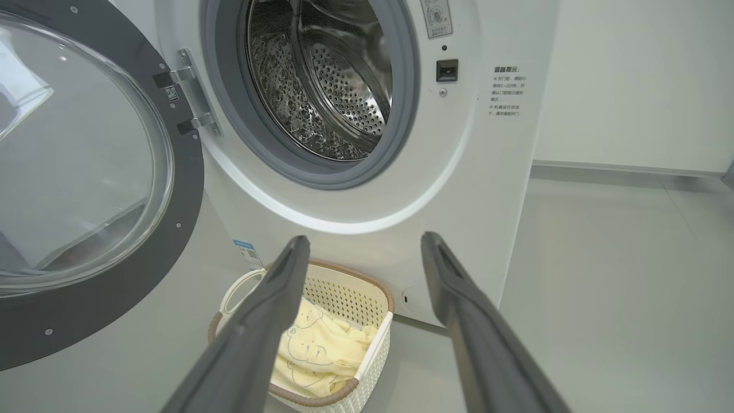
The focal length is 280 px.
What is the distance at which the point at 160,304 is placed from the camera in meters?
0.70

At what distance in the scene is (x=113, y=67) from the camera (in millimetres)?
341

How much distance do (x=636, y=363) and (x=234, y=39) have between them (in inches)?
31.52

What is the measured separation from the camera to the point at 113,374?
1.803ft

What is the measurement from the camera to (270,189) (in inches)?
20.28

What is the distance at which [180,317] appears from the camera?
652mm

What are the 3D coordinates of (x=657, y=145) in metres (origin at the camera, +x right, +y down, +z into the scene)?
(0.781, -0.158, 0.726)

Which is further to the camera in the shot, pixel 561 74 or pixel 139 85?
pixel 561 74

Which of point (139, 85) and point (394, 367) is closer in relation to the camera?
point (139, 85)

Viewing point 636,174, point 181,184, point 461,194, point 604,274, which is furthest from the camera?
point 636,174

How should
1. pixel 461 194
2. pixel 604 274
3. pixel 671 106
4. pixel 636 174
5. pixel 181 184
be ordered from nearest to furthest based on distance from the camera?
1. pixel 461 194
2. pixel 181 184
3. pixel 604 274
4. pixel 671 106
5. pixel 636 174

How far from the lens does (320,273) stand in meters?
0.55

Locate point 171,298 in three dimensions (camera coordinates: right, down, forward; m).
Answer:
(-0.490, 0.237, 0.707)

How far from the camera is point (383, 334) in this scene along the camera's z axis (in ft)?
1.28

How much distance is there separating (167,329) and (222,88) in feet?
1.81

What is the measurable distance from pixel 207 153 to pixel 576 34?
869mm

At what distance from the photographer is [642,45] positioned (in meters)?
0.62

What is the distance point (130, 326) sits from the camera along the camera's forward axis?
64.7 centimetres

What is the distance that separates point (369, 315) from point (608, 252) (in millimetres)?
569

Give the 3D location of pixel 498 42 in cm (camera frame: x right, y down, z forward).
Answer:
(11.5, -14.1, 24.3)

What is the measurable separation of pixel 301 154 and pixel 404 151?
192 millimetres

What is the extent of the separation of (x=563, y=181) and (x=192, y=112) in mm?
1005

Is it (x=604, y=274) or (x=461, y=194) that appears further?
(x=604, y=274)
